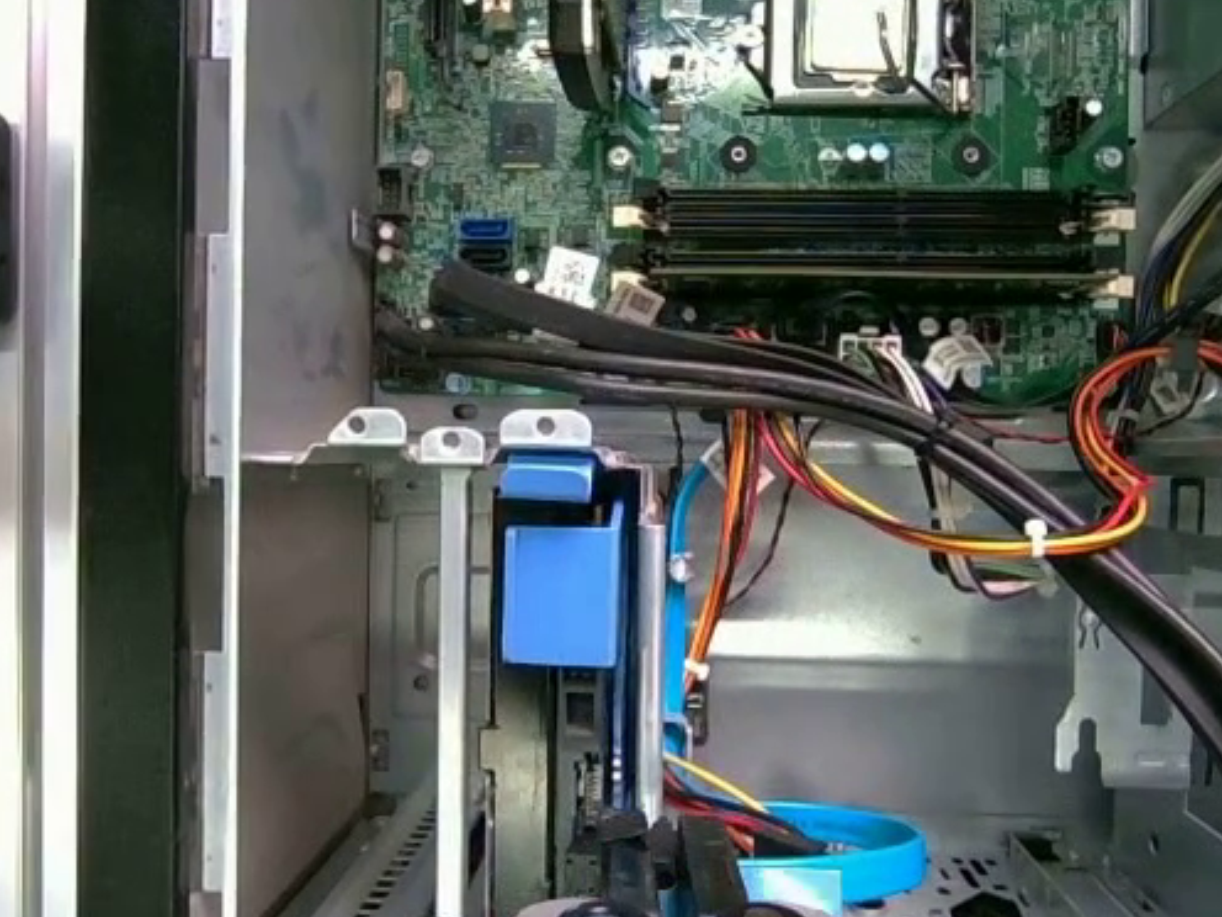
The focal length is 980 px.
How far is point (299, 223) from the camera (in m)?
0.27
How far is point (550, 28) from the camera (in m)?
0.26
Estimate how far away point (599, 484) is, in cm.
18.9
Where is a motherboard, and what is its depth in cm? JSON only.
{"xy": [799, 104], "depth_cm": 31.3}
